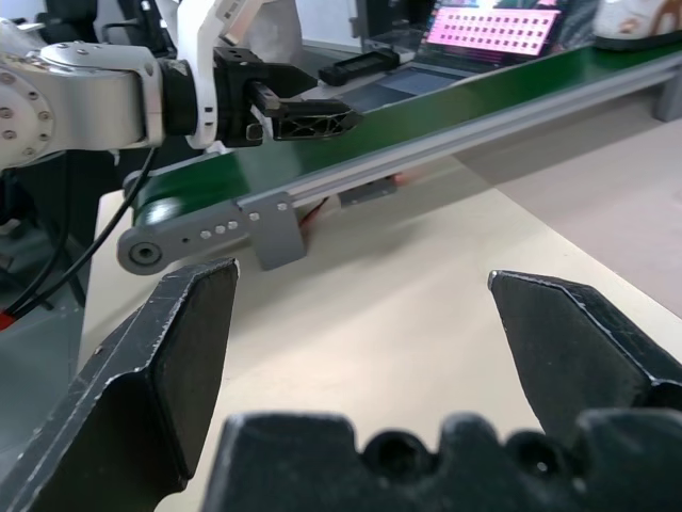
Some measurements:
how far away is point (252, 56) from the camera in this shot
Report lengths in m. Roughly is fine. 0.31 m.
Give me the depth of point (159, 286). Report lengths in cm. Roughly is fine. 7 cm.
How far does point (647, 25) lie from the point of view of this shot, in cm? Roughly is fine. 43 cm.
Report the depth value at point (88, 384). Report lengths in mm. 57 mm.
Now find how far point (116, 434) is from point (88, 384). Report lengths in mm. 8 mm.
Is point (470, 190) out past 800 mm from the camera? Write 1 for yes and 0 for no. 0
